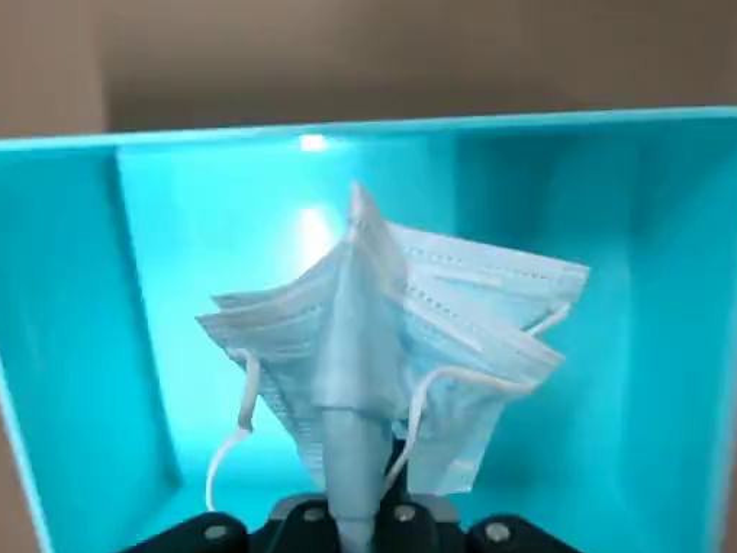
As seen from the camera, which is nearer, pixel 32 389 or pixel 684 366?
pixel 684 366

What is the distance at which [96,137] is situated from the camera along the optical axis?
8.93 inches

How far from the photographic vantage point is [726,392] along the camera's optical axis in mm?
218

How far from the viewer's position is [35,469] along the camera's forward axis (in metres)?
0.277

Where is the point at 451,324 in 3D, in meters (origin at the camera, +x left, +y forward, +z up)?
(-0.021, 0.140, -0.012)

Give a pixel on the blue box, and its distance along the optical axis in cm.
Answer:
(26, 367), 27.4 cm

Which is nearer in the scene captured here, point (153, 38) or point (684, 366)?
point (684, 366)

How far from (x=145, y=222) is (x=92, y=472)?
0.143 meters

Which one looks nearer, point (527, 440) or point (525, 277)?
point (525, 277)

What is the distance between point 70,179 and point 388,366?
0.797 feet

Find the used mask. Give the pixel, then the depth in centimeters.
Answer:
[392,346], 13.3 centimeters

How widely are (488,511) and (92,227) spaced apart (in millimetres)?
282

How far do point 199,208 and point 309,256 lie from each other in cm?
7.0

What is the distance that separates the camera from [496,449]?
1.166ft

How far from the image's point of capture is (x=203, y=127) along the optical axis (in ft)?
1.053

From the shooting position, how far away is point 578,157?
0.996 feet

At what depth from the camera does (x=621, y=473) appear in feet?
1.111

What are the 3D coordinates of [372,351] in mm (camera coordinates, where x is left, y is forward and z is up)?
(-1, 126, -17)

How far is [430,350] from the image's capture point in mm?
139
